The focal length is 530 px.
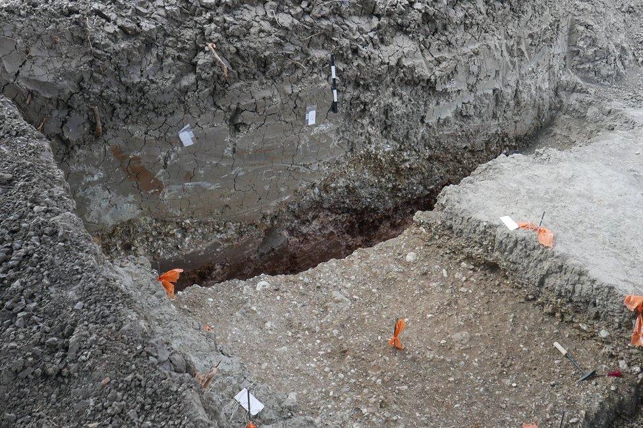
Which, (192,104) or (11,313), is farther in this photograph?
(192,104)

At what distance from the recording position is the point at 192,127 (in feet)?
14.7

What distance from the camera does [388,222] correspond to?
5.59 metres

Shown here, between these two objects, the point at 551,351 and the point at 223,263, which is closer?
the point at 551,351

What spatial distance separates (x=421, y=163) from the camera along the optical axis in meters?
5.54

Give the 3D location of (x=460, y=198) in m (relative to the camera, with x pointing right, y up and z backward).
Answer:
(1.11, 0.12, -4.22)

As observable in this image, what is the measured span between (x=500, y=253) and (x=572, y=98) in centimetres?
336

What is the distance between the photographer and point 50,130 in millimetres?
4086

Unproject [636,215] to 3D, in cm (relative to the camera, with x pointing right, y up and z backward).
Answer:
(241, -1, -406)

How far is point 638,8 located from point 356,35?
4.70 meters

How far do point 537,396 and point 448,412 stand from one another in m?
0.57

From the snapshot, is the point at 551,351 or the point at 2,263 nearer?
the point at 2,263

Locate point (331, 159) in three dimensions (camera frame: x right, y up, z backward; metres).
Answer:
(0.10, 0.53, -5.13)

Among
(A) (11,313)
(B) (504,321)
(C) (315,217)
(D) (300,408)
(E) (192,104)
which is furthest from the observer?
(C) (315,217)

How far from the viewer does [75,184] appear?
4270 mm

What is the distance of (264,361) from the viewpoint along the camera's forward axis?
3438 millimetres

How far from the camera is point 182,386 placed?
2.08 metres

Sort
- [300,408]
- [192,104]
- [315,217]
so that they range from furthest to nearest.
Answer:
[315,217] > [192,104] > [300,408]

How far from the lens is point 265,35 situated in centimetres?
446

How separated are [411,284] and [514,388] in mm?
1077

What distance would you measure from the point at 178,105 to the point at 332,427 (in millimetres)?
2799

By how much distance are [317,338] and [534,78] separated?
4.17 m

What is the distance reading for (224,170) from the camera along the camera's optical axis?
4.70 meters
